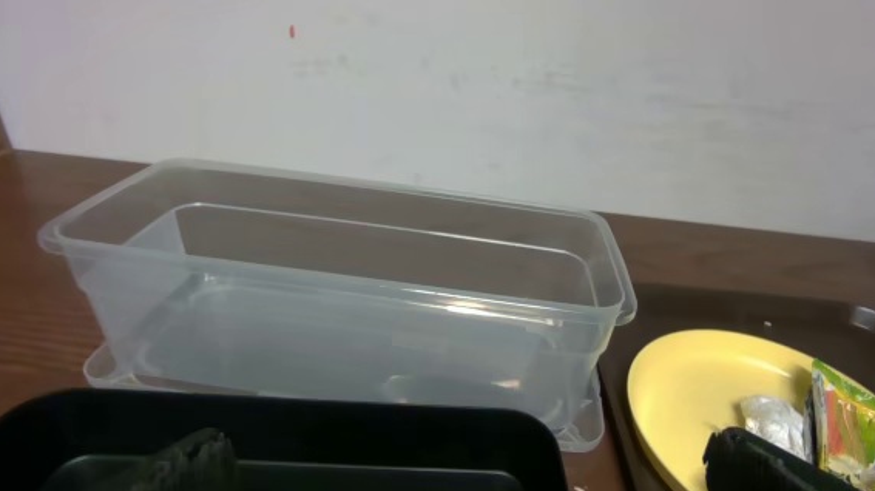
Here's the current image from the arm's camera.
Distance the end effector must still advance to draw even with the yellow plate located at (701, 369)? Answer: 22.8 centimeters
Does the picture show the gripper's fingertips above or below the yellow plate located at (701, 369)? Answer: below
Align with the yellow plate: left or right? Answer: right
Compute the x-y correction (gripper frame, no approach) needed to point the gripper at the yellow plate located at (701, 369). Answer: right: 16.9 centimeters, down: 14.8 centimeters
